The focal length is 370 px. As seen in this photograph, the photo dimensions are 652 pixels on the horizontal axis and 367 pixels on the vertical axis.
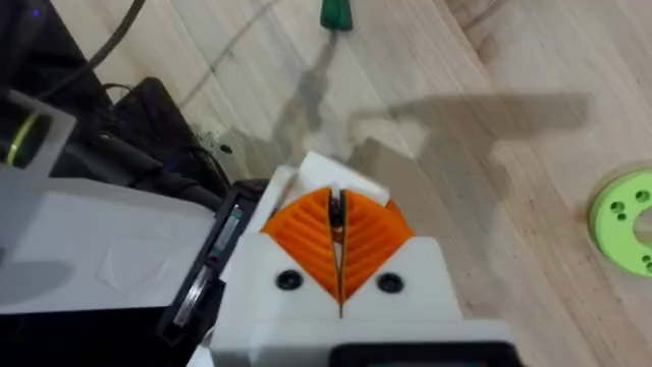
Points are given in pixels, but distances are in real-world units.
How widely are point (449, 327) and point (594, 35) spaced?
321mm

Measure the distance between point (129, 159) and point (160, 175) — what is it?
2.2cm

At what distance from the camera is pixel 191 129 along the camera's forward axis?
0.419m

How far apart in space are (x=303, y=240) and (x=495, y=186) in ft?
0.871

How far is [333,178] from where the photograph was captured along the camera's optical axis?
0.711ft

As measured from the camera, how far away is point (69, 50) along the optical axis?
447 mm

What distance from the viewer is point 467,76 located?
13.22 inches

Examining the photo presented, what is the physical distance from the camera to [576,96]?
316 mm

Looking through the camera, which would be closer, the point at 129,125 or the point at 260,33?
the point at 260,33

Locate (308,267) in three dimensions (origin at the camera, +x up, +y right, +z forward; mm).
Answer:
(-30, -7, 124)

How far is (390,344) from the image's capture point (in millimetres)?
91

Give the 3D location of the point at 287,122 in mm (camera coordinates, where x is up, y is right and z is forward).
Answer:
(58, -44, 388)

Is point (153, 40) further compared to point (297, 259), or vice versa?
point (153, 40)

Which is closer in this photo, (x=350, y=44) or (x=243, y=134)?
(x=350, y=44)

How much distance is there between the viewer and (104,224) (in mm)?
161

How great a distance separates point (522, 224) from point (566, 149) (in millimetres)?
77

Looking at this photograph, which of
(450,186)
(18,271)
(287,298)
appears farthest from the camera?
(450,186)

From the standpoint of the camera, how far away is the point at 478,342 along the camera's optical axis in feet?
0.297

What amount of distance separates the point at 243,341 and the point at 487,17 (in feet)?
1.086

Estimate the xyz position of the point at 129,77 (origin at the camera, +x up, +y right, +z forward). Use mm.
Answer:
(116, -231, 429)

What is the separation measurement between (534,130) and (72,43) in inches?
20.40

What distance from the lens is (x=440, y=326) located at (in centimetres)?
9.7

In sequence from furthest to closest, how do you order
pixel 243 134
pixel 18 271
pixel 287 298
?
pixel 243 134
pixel 18 271
pixel 287 298
